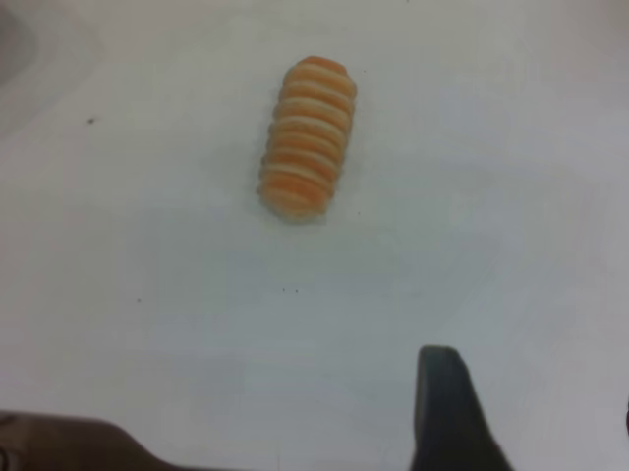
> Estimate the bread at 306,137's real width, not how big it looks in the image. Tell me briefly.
Probably around 63 millimetres.
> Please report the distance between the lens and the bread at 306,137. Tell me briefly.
It's 455 millimetres away.
